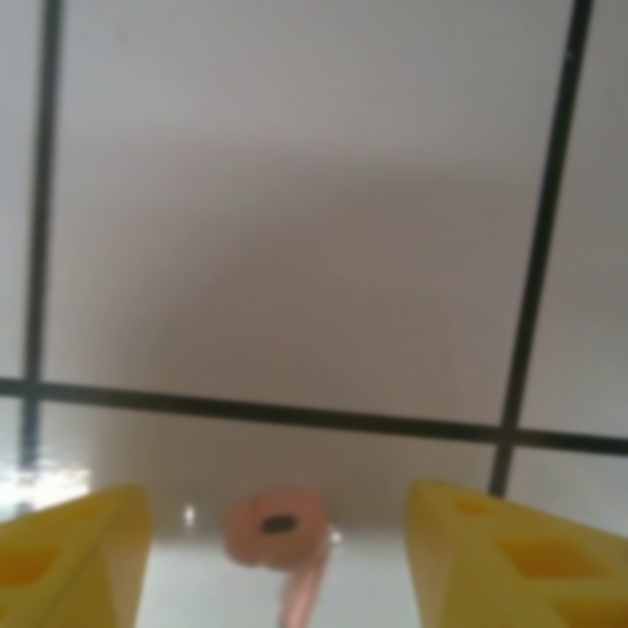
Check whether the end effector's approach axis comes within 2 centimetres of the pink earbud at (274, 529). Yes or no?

Yes

